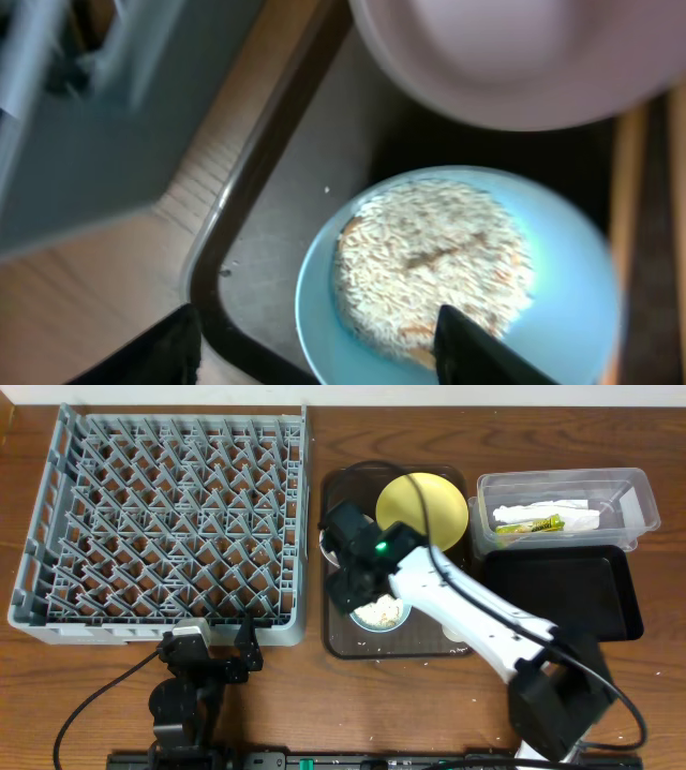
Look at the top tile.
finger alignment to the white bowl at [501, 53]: 8 cm right and 6 cm up
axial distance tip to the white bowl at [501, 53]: 10 cm
